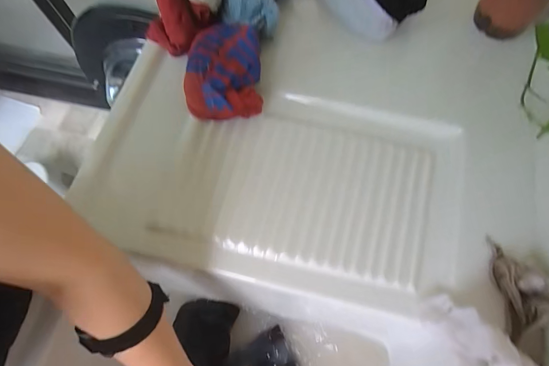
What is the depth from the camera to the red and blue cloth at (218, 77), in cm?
43.4
